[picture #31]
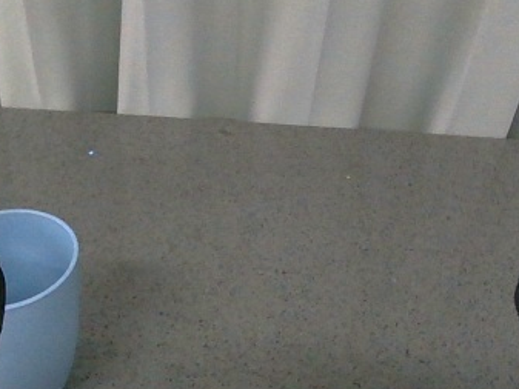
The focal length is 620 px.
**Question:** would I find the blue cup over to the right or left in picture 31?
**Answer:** left

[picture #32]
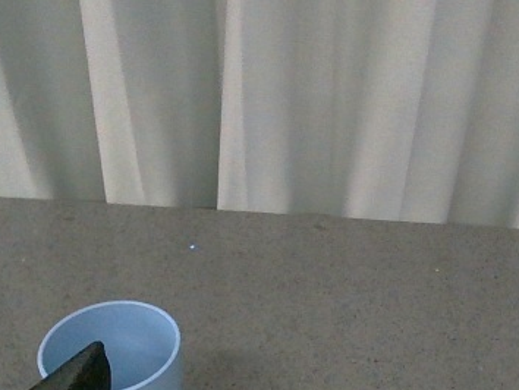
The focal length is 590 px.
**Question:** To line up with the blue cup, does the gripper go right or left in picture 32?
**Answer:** left

